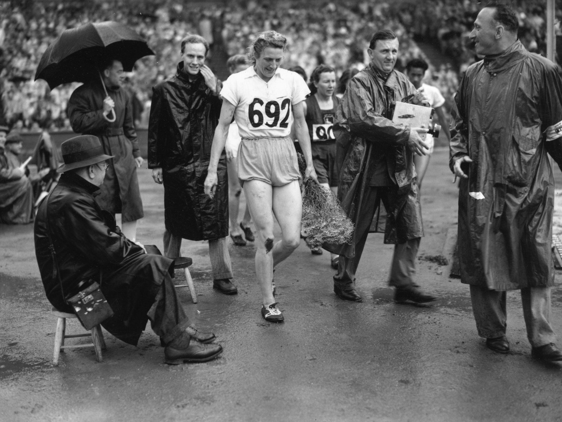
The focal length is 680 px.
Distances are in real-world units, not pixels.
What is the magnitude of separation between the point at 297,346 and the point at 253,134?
61.3 inches

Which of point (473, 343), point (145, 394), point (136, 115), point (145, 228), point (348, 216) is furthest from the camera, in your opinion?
point (136, 115)

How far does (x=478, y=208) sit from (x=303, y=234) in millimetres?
1514

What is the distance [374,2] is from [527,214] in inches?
759

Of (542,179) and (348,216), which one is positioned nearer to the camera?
(542,179)

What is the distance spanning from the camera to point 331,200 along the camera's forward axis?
515 centimetres

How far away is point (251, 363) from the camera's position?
13.7 ft

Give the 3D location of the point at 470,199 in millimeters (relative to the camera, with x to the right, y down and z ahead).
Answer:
(1193, -72, 4281)

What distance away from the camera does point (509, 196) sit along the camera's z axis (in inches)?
163

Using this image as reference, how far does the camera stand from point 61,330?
14.1 feet

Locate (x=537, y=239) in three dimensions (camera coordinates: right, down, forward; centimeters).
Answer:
(155, 18, 412)

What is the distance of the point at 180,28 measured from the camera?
2120 cm

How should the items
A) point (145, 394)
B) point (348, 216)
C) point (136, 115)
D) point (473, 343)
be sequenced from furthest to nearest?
point (136, 115) > point (348, 216) > point (473, 343) > point (145, 394)

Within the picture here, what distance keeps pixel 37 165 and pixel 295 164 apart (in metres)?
6.82

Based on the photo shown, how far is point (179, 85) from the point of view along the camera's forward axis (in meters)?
5.66

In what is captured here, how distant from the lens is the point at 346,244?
5.29 metres

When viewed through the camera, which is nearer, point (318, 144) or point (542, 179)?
point (542, 179)

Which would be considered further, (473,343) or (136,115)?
(136,115)

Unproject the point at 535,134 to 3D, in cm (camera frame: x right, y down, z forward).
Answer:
(156, -47, 415)

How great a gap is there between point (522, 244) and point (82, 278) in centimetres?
270

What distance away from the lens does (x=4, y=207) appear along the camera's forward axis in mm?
9242

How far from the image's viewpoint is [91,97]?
620 centimetres

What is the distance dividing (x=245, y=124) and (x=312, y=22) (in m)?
17.3
